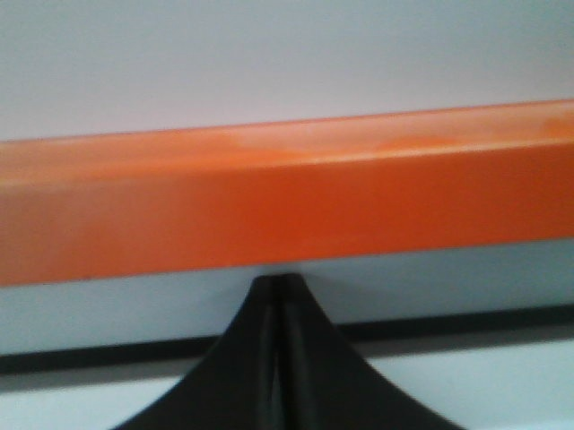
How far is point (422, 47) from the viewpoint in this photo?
92 millimetres

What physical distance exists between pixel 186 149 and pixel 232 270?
0.039m

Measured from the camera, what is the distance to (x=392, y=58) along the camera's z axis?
3.65 inches

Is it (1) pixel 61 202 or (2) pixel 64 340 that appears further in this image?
(2) pixel 64 340

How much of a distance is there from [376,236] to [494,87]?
4.4cm

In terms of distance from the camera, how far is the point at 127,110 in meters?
0.095

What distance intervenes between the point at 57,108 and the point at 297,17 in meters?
0.054

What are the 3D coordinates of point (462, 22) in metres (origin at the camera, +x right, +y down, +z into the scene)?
(0.038, -0.036, 0.091)

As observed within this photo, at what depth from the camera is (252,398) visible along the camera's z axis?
0.064 metres

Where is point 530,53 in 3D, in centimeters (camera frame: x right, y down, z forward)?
(5.4, -3.0, 9.4)

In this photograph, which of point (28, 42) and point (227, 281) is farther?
point (227, 281)

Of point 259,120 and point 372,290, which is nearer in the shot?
point 259,120

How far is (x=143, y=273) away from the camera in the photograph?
0.279 ft

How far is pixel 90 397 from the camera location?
12.0 cm

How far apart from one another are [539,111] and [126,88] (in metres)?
0.088

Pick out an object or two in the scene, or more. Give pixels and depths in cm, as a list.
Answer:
- orange bar (287, 202): 8.3 cm

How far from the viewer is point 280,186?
8.3 centimetres

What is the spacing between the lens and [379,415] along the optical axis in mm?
59
